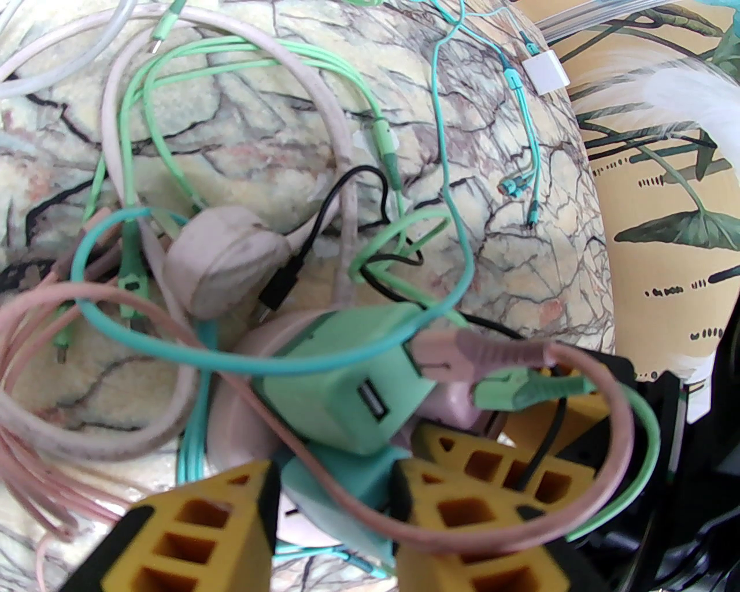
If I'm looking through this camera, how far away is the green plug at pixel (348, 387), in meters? ~0.09 m
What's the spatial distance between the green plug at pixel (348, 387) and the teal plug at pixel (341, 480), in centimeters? ~2 cm
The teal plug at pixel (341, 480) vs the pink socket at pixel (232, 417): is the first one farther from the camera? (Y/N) N
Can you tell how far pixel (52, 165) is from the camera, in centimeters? ~11 cm
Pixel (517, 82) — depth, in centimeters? ~32 cm
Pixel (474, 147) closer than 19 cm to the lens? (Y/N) N
